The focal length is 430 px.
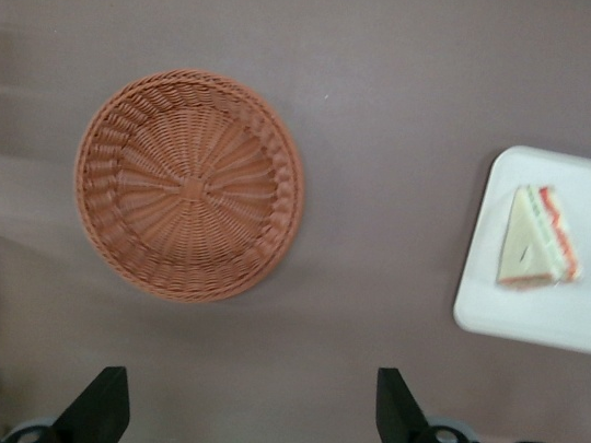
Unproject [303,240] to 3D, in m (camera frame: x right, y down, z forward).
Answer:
(0.011, 0.027, 0.600)

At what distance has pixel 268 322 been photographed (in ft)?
2.022

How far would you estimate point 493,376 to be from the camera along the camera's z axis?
0.632 m

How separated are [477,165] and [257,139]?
0.995 feet

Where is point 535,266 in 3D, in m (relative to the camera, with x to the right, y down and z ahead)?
(0.307, 0.058, 0.544)

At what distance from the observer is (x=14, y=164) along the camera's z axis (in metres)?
0.582

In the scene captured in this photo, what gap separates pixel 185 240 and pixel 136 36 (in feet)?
0.907

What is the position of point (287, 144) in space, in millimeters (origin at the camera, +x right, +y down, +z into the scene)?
(-10, -94, 526)

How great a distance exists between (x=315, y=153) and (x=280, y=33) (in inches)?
6.38

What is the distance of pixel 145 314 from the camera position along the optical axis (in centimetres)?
61.3

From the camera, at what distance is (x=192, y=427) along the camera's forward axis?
639 mm

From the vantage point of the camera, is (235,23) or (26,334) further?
(26,334)

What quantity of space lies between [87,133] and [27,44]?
0.161 metres

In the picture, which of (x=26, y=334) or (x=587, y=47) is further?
(x=26, y=334)

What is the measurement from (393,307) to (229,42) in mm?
431

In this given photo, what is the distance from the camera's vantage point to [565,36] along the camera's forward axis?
0.569m

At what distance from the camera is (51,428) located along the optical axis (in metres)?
0.107

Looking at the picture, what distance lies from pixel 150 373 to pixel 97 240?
22.4 centimetres

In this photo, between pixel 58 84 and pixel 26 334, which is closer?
pixel 58 84

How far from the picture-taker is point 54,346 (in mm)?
619

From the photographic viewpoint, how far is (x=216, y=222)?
0.582 m
